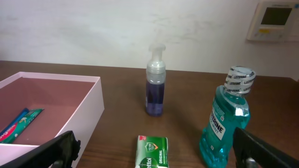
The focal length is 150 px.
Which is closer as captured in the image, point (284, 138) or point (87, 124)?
point (87, 124)

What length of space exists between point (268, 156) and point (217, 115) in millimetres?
170

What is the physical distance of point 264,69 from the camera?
24.27 inches

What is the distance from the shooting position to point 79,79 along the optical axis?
345 millimetres

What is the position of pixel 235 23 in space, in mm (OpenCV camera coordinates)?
(315, -215, 544)

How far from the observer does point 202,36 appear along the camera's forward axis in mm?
568

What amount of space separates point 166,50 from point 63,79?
386 mm

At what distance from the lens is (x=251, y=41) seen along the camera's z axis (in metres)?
0.57

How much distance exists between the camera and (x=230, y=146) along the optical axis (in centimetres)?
8.8

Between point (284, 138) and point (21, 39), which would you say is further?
point (21, 39)

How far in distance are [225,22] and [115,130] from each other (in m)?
0.52

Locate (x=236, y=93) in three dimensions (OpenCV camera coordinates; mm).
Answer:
(118, 14, 200)

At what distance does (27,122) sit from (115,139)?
198 millimetres

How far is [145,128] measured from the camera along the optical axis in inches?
13.28

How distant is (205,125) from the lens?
351mm

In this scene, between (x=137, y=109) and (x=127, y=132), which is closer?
(x=127, y=132)

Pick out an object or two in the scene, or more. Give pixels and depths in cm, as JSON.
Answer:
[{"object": "soap pack", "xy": [152, 151], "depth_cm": 24.8}]

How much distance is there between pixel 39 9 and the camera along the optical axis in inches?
21.68
